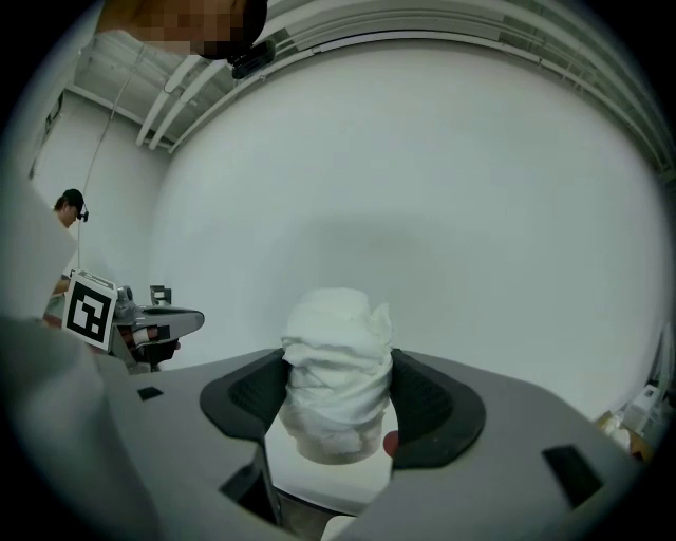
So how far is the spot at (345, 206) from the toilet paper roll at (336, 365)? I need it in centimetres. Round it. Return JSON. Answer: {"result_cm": 36}
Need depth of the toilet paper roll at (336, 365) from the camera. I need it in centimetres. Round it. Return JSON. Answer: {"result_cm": 9}
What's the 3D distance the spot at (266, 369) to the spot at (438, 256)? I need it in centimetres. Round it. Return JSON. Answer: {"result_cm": 36}
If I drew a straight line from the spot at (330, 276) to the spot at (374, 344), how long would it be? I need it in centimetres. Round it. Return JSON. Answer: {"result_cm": 29}
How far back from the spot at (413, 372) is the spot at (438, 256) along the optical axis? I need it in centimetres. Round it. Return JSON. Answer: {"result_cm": 24}
